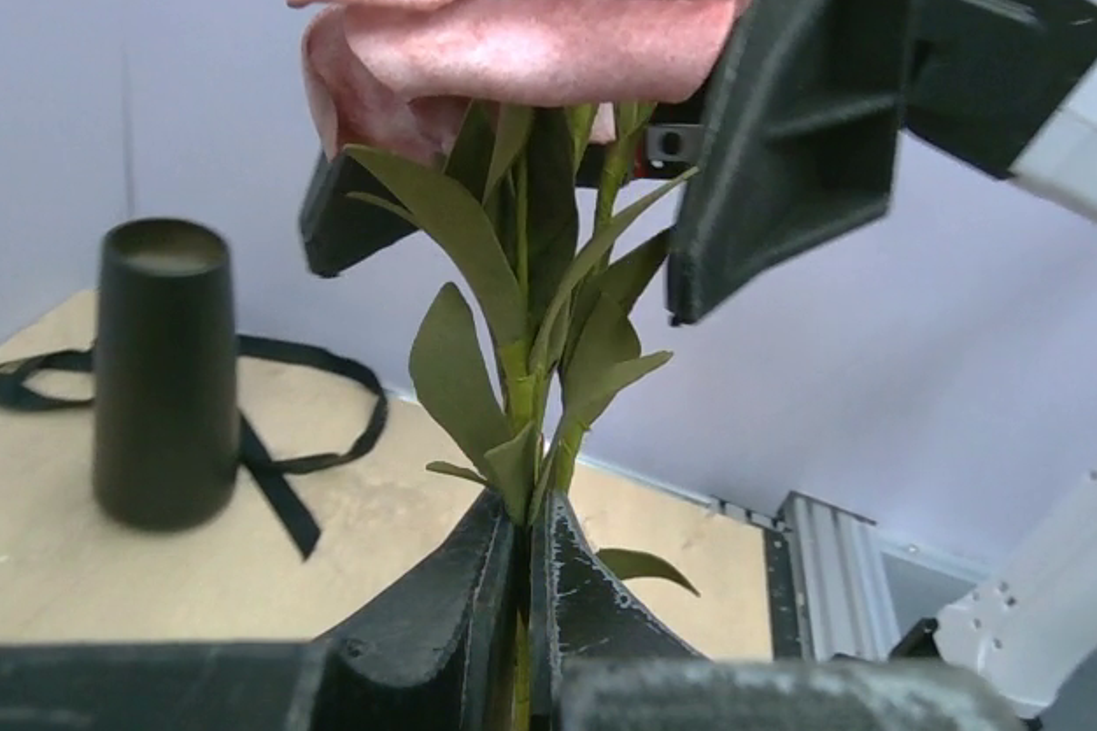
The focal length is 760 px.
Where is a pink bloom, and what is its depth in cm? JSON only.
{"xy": [549, 30], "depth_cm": 11.3}
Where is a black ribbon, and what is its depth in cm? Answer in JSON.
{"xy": [13, 395], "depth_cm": 58.9}
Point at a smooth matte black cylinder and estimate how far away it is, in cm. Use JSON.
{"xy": [167, 325], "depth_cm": 45.1}
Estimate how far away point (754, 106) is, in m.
0.127
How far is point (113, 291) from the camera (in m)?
0.440
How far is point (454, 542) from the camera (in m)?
0.109
